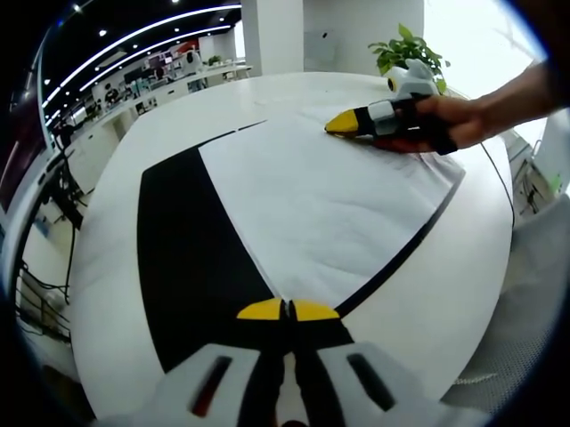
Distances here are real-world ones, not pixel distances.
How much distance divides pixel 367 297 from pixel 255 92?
2.069 feet

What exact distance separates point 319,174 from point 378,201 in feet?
0.24

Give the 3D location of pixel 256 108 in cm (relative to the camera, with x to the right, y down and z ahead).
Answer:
(-7.4, -24.7, 39.1)

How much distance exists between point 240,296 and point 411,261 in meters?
0.15

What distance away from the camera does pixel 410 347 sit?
0.295ft

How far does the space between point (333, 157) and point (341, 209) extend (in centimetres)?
8.6

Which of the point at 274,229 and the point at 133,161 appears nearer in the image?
the point at 274,229

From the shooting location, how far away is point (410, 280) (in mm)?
126

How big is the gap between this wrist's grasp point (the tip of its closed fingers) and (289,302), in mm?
4

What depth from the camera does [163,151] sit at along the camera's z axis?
0.29 metres

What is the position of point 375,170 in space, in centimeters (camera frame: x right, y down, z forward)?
(10.7, -5.2, 20.6)

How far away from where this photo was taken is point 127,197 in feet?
0.69

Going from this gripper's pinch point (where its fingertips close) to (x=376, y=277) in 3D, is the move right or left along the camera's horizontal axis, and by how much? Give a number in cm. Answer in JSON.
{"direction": "right", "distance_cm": 6.7}

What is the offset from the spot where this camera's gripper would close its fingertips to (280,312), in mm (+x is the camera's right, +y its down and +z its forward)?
(-7, -4, -22)

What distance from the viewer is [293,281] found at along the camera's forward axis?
13.2 cm

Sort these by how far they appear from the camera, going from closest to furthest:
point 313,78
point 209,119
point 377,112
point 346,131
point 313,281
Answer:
point 313,281 → point 377,112 → point 346,131 → point 209,119 → point 313,78

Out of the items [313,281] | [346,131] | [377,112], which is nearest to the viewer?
[313,281]

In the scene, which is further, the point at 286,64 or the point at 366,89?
the point at 286,64

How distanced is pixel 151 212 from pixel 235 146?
0.15m

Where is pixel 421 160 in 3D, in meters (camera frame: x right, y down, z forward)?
(0.203, -0.080, 0.222)

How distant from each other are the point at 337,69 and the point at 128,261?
3426 mm

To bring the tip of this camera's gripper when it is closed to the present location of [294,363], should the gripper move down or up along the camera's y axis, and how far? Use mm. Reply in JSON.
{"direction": "down", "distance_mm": 39}

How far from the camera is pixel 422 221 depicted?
155 mm

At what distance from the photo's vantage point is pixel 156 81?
7.601 feet

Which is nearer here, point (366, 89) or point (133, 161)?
point (133, 161)

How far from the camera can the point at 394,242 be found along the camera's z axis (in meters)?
0.14

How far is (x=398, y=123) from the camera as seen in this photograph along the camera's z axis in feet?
0.62
